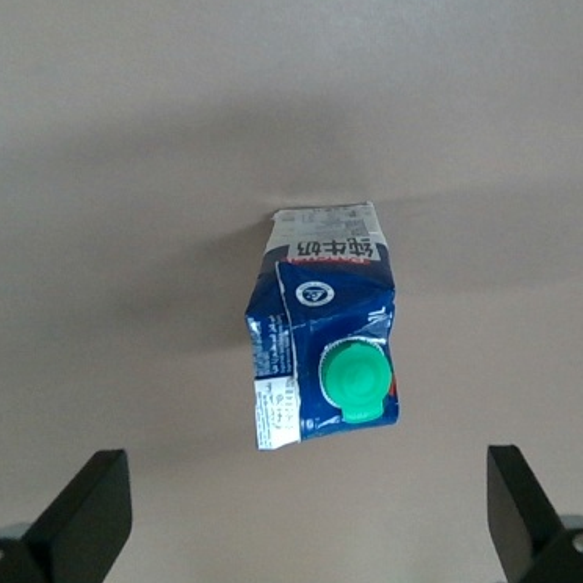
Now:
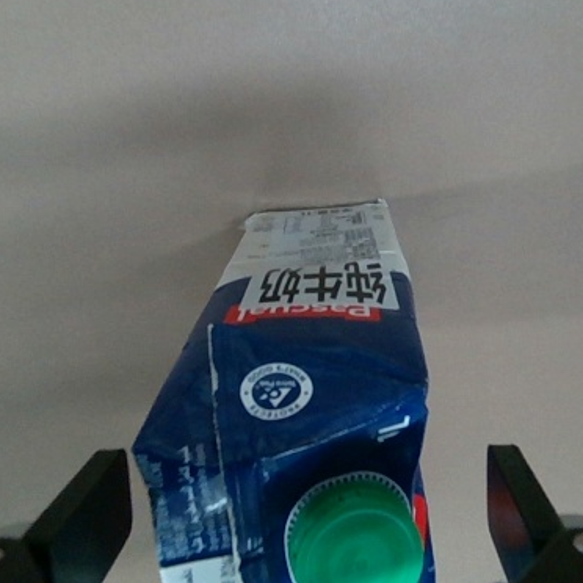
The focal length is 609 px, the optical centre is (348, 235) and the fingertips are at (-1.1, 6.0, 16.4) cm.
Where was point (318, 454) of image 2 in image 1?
[337, 322]
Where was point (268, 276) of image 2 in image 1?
[300, 244]
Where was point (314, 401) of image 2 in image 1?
[335, 298]
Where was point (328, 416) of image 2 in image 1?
[342, 305]
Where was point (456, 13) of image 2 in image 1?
[438, 40]
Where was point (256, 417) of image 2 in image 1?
[305, 305]
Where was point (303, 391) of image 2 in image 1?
[329, 294]
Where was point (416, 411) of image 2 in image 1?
[388, 303]
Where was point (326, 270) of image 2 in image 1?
[336, 241]
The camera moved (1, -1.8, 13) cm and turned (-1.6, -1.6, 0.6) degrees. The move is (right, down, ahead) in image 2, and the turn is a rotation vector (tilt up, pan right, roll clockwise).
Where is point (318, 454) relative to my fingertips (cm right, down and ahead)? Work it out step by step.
Same point in image 1: (337, 322)
Lens distortion: small
Without the rotation = (337, 322) rotated by (1.6, 1.6, -0.6) degrees = (355, 305)
Parallax in y = 305 - 454 = -149 px
Pixels from centre = 305 - 235 = 70 px
Depth = (focal length * move down - pixels from centre * move ahead) / parallax = (609 * (-1.8) - 70 * 13) / (-149) = (-1096.2 - 910) / (-149) = -2006.2 / (-149) = 13.5 cm
Right of the camera = (x - centre x) * depth / focal length = (318 - 348) * 13.5 / 609 = -0.7 cm
Down from the camera = (y - centre y) * depth / focal length = (454 - 235) * 13.5 / 609 = 4.9 cm
From the fingertips = (right, down, depth) - fingertips = (-0.7, 4.9, 13.5) - (-1.1, 6.0, 16.4) = (0.4, -1.1, -2.9) cm
Between the fingers? maybe
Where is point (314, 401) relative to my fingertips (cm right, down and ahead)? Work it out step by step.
Same point in image 1: (335, 298)
Lens distortion: small
Without the rotation = (335, 298) rotated by (1.6, 1.6, -0.6) degrees = (353, 281)
Parallax in y = 281 - 401 = -120 px
Pixels from centre = 281 - 235 = 46 px
Depth = (focal length * move down - pixels from centre * move ahead) / parallax = (609 * (-1.8) - 46 * 13) / (-120) = (-1096.2 - 598) / (-120) = -1694.2 / (-120) = 14.1 cm
Right of the camera = (x - centre x) * depth / focal length = (314 - 348) * 14.1 / 609 = -0.8 cm
Down from the camera = (y - centre y) * depth / focal length = (401 - 235) * 14.1 / 609 = 3.8 cm
From the fingertips = (right, down, depth) - fingertips = (-0.8, 3.8, 14.1) - (-1.1, 6.0, 16.4) = (0.3, -2.2, -2.3) cm
Between the fingers? no
